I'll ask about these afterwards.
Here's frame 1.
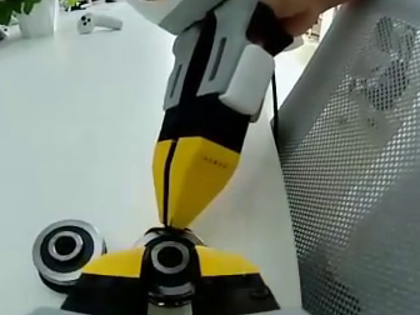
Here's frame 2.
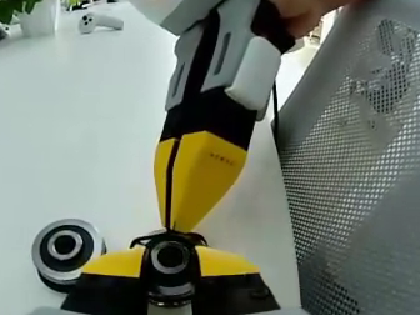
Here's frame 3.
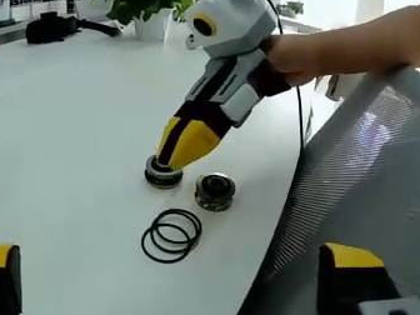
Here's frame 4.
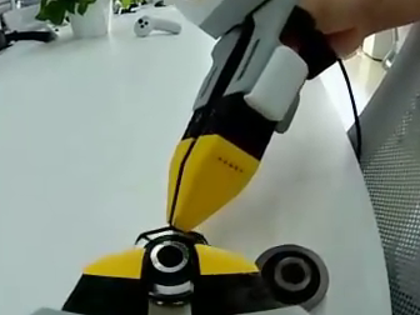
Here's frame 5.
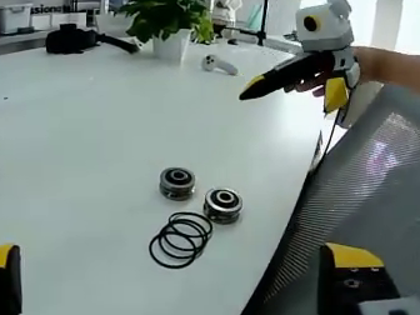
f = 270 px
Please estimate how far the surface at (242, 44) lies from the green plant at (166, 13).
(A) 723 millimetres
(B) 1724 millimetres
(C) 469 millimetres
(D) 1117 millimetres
(D) 1117 millimetres
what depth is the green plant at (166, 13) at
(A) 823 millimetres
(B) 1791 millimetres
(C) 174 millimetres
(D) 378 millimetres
(A) 823 millimetres
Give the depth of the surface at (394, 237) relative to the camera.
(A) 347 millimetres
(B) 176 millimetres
(B) 176 millimetres
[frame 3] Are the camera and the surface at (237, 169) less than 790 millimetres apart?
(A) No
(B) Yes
(B) Yes
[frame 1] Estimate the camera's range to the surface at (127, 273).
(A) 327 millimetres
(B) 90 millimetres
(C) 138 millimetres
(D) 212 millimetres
(B) 90 millimetres
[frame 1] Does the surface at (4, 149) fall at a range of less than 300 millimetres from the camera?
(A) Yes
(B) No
(A) Yes
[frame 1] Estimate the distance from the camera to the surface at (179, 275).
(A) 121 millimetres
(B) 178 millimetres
(A) 121 millimetres
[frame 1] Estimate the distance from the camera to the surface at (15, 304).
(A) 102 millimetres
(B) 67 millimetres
(A) 102 millimetres
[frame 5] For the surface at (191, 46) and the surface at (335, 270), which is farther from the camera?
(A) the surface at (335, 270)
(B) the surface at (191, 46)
(B) the surface at (191, 46)
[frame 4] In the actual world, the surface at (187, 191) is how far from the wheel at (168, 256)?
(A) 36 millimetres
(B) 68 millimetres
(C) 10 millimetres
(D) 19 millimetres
(A) 36 millimetres
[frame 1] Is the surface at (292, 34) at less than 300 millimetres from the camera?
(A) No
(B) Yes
(B) Yes
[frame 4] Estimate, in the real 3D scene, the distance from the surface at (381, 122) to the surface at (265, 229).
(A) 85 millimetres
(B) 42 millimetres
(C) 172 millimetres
(C) 172 millimetres
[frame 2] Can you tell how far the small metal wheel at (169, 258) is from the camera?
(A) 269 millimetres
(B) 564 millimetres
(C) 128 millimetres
(C) 128 millimetres
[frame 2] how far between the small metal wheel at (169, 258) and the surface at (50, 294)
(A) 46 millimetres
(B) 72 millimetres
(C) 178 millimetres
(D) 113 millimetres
(B) 72 millimetres
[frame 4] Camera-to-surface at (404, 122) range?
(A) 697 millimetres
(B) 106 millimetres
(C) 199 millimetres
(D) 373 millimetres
(C) 199 millimetres
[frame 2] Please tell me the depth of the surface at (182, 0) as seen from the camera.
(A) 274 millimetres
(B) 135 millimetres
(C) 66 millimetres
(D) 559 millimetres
(B) 135 millimetres
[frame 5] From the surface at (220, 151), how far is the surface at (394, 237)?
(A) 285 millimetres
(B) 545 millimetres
(A) 285 millimetres
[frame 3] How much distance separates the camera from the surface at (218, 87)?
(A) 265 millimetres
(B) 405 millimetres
(A) 265 millimetres
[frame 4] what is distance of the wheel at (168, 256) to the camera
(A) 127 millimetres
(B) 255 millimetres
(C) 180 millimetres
(A) 127 millimetres
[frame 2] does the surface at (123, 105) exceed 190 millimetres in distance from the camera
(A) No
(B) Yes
(B) Yes
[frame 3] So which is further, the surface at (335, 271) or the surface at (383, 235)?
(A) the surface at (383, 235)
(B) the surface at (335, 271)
(A) the surface at (383, 235)
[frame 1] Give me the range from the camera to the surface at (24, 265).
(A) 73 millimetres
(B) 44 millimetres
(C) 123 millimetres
(C) 123 millimetres
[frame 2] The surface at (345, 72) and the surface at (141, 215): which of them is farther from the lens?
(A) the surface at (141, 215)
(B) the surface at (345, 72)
(B) the surface at (345, 72)
